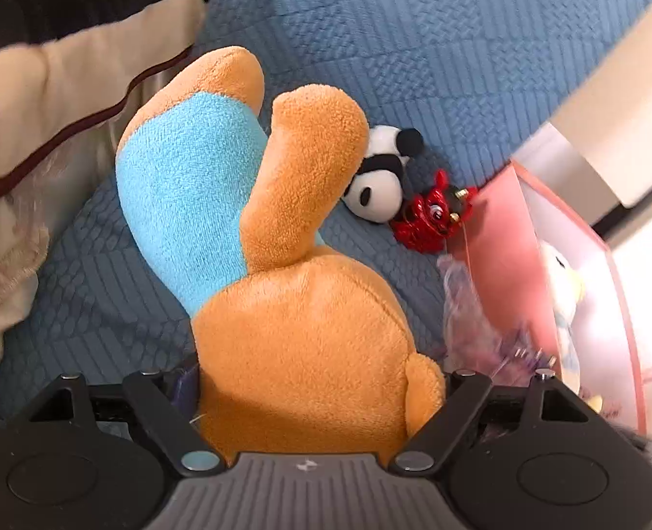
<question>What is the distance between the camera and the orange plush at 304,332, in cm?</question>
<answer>Maybe 10.6 cm.</answer>
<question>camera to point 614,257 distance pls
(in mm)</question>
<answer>558 mm.</answer>
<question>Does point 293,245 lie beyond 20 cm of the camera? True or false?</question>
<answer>false</answer>
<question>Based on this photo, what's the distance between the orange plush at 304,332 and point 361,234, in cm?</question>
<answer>approx 29.5 cm</answer>
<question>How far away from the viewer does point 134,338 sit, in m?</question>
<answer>Close to 0.235 m.</answer>
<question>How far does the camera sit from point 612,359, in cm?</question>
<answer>The depth is 40.2 cm.</answer>
